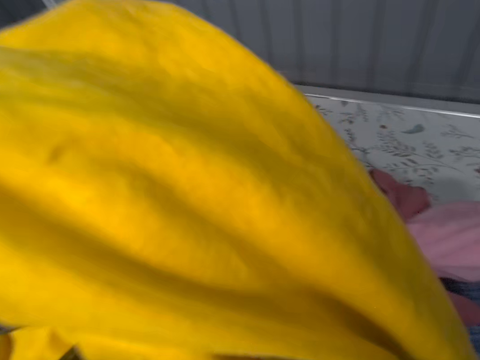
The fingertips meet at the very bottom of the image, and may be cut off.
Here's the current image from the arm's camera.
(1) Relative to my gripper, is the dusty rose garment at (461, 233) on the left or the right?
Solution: That's right.
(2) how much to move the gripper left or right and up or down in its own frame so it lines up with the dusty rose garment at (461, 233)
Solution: Move 17.8 centimeters right and 3.7 centimeters down.
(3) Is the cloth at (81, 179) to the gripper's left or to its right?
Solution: Left, as far as I can tell.
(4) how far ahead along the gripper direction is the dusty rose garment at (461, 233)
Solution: I'd say 11.5 centimeters.
